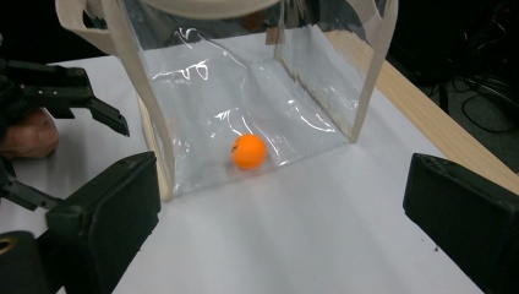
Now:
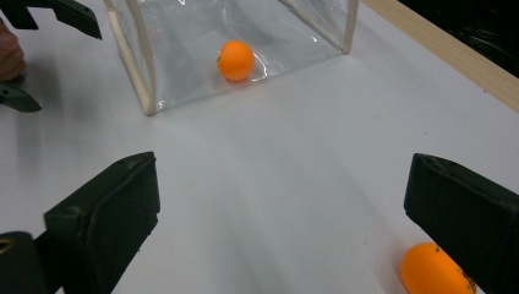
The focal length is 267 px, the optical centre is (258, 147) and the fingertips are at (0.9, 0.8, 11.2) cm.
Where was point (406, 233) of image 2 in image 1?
out of view
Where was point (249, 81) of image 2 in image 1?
[260, 170]
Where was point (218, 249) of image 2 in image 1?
out of view
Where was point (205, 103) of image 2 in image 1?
[217, 190]
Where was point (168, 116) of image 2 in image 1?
[182, 203]
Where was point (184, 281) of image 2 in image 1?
out of view
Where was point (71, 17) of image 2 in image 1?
[105, 120]
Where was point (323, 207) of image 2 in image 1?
out of view
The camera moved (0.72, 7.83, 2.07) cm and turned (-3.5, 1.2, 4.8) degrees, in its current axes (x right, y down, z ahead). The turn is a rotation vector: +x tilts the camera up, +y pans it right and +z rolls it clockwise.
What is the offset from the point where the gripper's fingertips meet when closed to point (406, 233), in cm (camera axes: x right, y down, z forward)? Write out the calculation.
Same point in image 1: out of view, so can't triangulate
Depth by eye: about 20.2 cm
Right of the camera: about 11.4 cm
Down from the camera: about 6.6 cm
Offset = (right, down, depth) - fingertips = (11.4, 6.6, 20.2) - (0.9, 0.8, 11.2) = (10.5, 5.8, 9.0) cm
Between the fingers? no
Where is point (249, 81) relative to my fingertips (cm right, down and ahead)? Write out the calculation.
Same point in image 1: (260, 170)
Lens distortion: small
Without the rotation = (260, 170) rotated by (3.5, -1.2, -4.8) degrees = (256, 154)
Shift in y = 154 - 81 = 73 px
Pixels from centre = 154 - 147 = 7 px
Depth = (focal length * move down - pixels from centre * move ahead) / shift = (267 * 7.83 - 7 * 2.07) / 73 = (2090.61 - 14.49) / 73 = 2076.12 / 73 = 28.4 cm
Right of the camera = (x - centre x) * depth / focal length = (249 - 258) * 28.4 / 267 = -1.0 cm
Down from the camera = (y - centre y) * depth / focal length = (81 - 147) * 28.4 / 267 = -7.0 cm
Offset = (right, down, depth) - fingertips = (-1.0, -7.0, 28.4) - (0.9, 0.8, 11.2) = (-1.9, -7.8, 17.2) cm
Between the fingers? no
